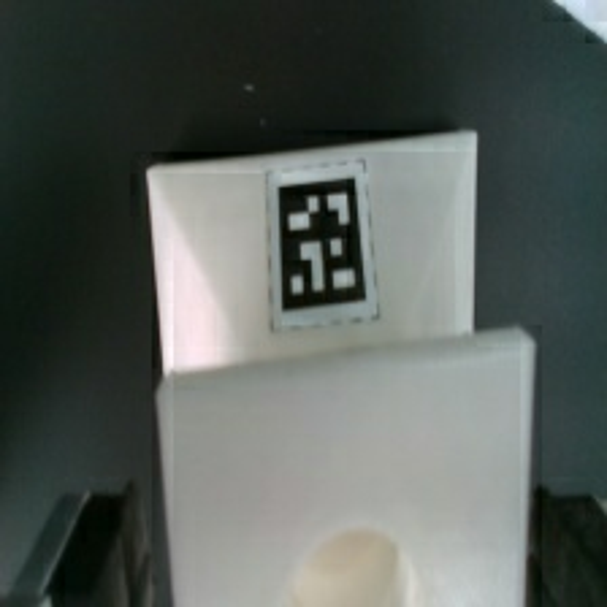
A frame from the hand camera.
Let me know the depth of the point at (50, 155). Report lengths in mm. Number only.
119
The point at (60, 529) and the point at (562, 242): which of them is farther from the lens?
point at (562, 242)
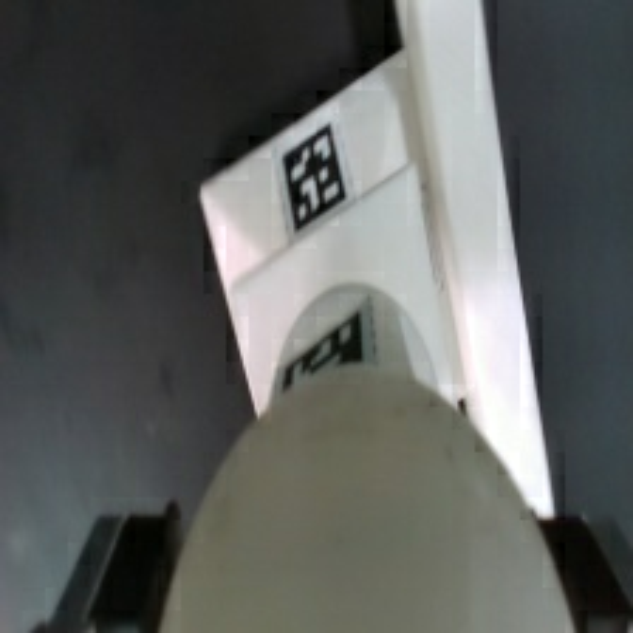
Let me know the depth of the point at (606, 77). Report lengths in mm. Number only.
183
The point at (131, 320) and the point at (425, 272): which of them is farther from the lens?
point at (131, 320)
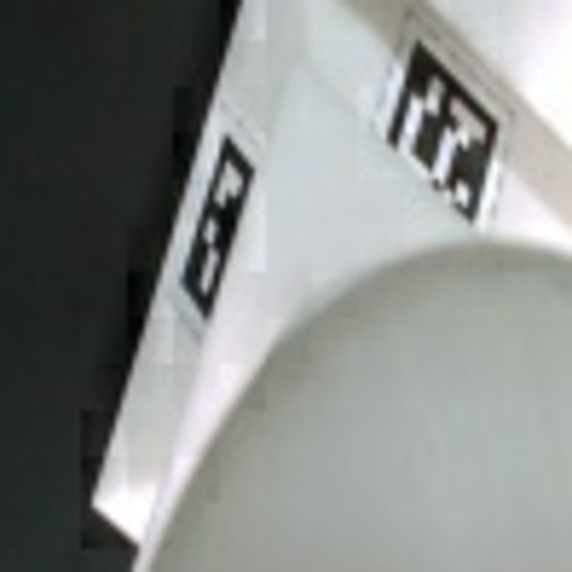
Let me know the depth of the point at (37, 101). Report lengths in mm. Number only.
203
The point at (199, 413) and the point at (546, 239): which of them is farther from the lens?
point at (546, 239)
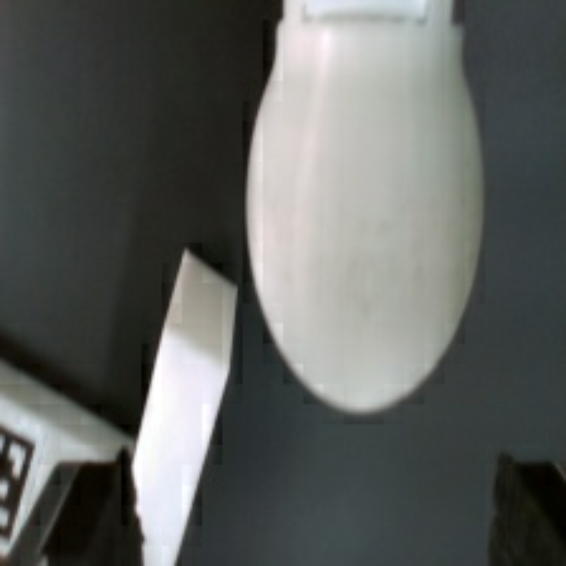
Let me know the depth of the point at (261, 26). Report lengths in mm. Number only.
126
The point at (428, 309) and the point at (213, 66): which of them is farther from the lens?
point at (213, 66)
